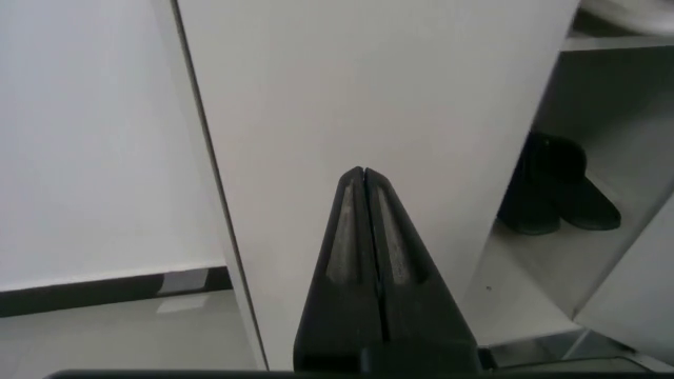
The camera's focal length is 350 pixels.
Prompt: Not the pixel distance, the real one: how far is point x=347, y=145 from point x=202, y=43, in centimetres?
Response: 14.2 centimetres

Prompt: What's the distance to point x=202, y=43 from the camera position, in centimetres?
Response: 24.6 centimetres

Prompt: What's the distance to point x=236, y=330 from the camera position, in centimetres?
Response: 71.0 centimetres

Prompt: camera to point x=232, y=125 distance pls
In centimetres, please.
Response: 29.5 centimetres

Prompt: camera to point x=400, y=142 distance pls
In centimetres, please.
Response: 32.0 centimetres

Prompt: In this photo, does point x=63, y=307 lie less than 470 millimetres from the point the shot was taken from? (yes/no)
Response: no

